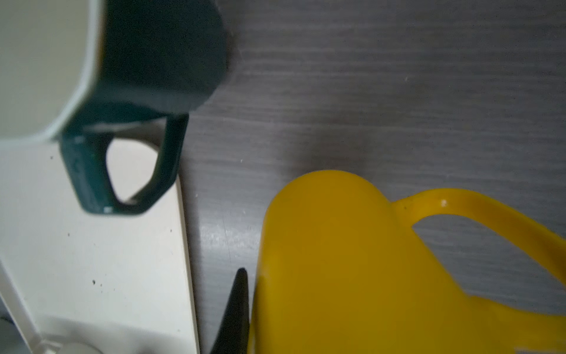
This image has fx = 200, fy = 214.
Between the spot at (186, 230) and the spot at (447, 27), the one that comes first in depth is the spot at (447, 27).
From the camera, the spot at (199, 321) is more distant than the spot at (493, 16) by 121 mm.
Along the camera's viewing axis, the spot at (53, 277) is 247 mm out.
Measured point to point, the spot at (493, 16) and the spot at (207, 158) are 208 mm apart.
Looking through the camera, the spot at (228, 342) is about 63 mm away.
